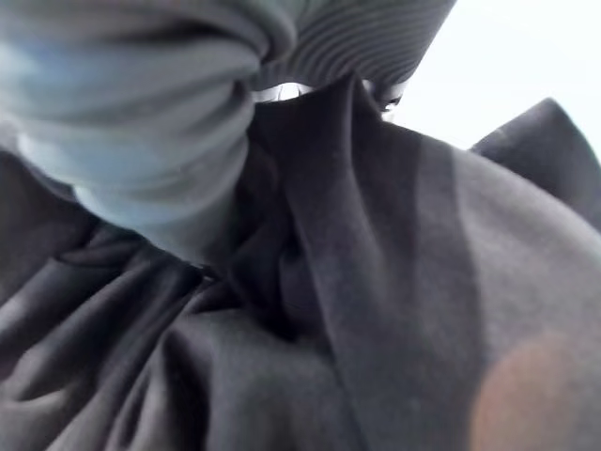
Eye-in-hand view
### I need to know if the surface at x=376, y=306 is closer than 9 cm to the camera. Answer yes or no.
yes

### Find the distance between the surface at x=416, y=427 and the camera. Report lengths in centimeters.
about 3.8 cm

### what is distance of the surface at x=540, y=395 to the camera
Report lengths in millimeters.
about 38 mm

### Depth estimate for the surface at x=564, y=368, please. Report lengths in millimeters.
about 39 mm

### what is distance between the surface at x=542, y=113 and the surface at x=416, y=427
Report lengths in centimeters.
about 8.8 cm

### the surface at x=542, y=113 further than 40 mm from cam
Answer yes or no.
yes

